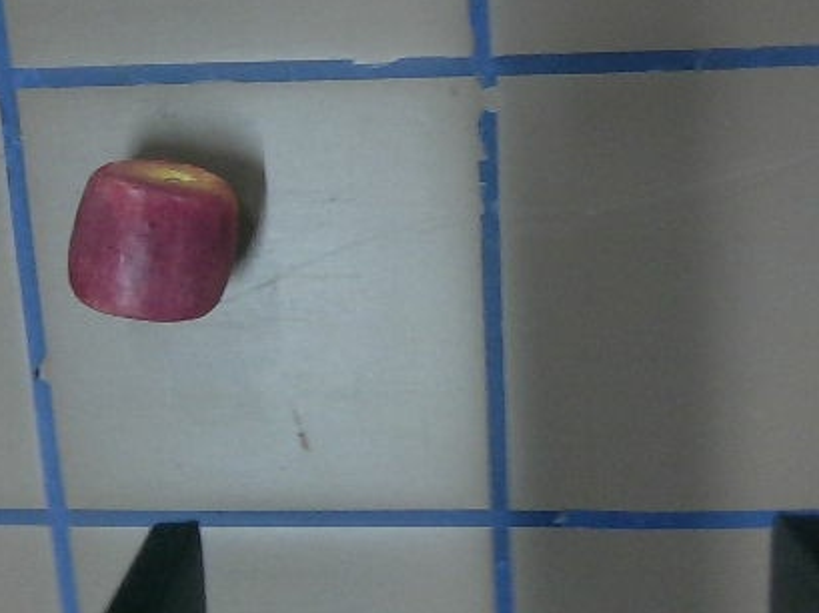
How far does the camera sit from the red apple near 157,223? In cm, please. 41.1 cm.
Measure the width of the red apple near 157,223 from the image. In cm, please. 7.1 cm.
